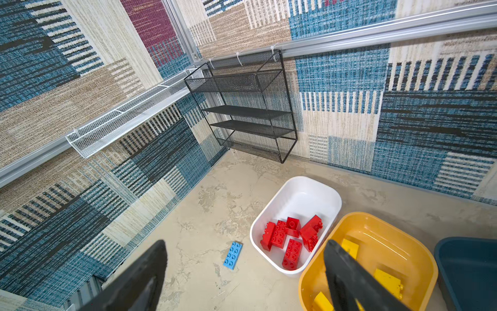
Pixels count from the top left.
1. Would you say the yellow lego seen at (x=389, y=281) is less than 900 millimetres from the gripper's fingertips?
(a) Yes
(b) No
(a)
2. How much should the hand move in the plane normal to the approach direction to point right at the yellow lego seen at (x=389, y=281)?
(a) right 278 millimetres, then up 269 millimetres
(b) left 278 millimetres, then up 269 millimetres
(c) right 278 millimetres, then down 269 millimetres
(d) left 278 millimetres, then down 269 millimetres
(c)
